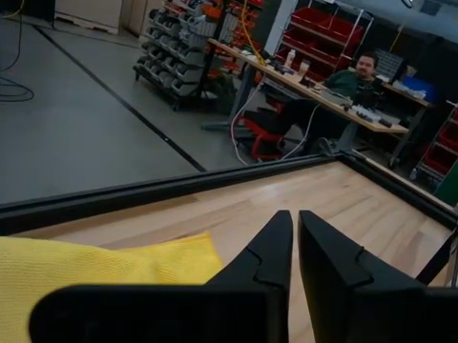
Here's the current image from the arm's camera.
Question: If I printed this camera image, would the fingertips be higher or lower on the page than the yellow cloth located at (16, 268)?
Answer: Higher

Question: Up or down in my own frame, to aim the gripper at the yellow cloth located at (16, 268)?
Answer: down

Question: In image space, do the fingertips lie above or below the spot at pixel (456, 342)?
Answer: Above

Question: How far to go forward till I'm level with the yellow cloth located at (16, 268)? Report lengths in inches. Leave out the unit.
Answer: 3.0

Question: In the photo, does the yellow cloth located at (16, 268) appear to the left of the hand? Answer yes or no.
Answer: Yes

